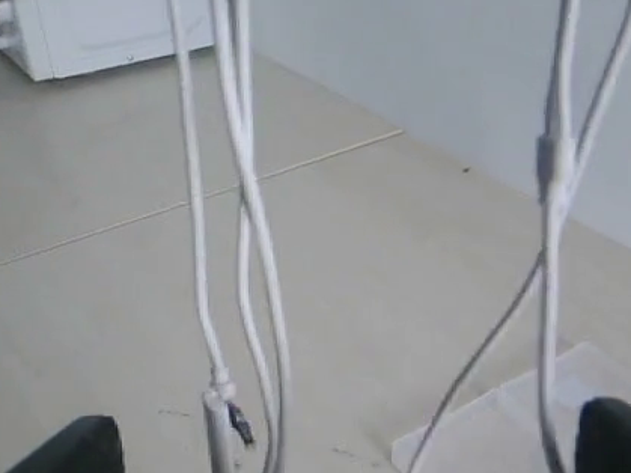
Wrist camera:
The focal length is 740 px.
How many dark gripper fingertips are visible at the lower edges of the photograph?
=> Two fingertips.
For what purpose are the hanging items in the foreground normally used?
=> They appear to be cables, which are normally used to carry electrical power or signals between devices.
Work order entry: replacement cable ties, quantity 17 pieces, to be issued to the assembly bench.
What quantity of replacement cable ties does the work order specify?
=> The work order specifies 17 pieces.
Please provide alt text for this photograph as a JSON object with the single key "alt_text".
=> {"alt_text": "Several white cords hang in the foreground above a pale surface, with dark gripper tips at the lower corners."}
Which object has the greater depth, the spot located at column 39, row 300 or the white box located at column 115, row 12? Answer in a sentence.
=> The white box is further.
